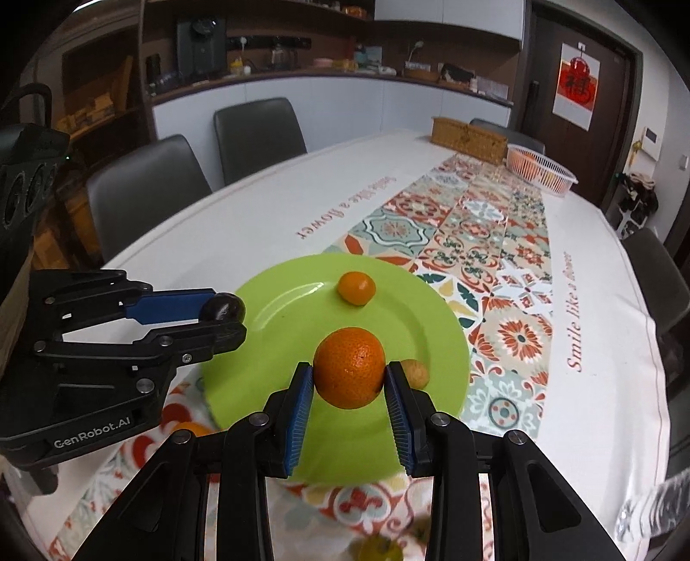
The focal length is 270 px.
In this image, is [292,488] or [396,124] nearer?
[292,488]

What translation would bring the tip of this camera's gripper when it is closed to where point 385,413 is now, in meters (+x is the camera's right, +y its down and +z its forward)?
(0.026, 0.050, 0.054)

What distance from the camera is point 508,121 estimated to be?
3.917 ft

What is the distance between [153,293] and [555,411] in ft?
1.099

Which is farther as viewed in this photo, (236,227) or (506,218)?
(506,218)

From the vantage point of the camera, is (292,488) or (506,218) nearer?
(292,488)

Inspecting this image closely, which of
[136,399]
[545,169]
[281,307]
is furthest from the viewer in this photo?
[545,169]

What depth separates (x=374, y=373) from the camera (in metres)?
0.116

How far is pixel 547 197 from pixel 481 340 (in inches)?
24.83

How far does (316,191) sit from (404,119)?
1.614m

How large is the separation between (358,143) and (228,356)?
73.1 centimetres

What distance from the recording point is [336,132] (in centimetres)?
130.1

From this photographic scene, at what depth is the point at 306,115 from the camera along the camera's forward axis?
42.29 inches

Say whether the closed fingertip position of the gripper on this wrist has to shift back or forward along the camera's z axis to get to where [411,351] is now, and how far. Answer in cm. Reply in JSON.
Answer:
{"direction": "forward", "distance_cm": 9.2}

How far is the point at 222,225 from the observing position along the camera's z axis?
365 mm

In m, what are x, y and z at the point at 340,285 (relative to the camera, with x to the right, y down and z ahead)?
(-0.008, -0.010, 0.247)

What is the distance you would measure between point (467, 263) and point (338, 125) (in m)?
1.356

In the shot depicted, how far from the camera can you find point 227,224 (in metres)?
0.366

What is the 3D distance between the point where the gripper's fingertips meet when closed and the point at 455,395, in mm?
100

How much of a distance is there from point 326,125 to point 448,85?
95.0cm

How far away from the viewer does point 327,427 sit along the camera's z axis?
0.573 ft

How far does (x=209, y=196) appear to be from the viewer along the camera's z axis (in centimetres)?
43.2

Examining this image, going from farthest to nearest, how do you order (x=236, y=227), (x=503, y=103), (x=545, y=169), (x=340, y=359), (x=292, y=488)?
1. (x=503, y=103)
2. (x=545, y=169)
3. (x=236, y=227)
4. (x=292, y=488)
5. (x=340, y=359)

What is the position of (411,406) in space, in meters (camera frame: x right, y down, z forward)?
(0.021, 0.037, 0.084)

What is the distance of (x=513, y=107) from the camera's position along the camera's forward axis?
1.191m

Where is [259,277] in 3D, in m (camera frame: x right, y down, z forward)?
(-0.089, -0.020, 0.256)

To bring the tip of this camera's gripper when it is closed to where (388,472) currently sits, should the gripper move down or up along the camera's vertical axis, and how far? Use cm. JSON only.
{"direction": "down", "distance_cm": 7.4}
